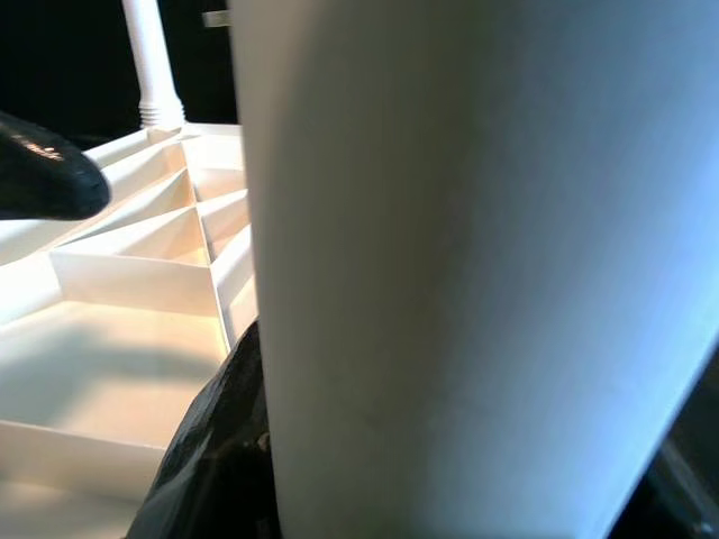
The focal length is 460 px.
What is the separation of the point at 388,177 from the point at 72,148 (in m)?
0.087

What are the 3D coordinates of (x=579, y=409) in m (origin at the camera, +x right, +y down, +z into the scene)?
(0.026, 0.017, 0.052)

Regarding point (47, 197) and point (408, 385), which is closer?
point (408, 385)

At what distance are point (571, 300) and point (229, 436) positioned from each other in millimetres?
46

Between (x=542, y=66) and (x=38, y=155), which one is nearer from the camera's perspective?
(x=542, y=66)

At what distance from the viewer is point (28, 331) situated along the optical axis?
0.707 feet

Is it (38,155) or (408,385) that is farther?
(38,155)

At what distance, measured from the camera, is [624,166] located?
0.042m

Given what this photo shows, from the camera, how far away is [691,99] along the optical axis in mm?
41

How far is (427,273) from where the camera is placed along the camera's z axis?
47 millimetres

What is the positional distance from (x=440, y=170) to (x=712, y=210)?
27 millimetres

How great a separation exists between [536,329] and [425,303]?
0.012 meters

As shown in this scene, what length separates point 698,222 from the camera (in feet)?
0.145

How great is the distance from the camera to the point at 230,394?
0.066 m

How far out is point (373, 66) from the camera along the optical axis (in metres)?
0.042

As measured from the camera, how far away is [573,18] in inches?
1.52

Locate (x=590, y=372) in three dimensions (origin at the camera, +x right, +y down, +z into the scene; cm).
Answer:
(2.6, 1.2, 5.0)

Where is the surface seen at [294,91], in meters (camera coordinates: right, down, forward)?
(-0.006, -0.017, 0.046)

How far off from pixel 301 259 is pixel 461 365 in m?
0.021

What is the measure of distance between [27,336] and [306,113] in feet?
0.755

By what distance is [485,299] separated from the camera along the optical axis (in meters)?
0.047
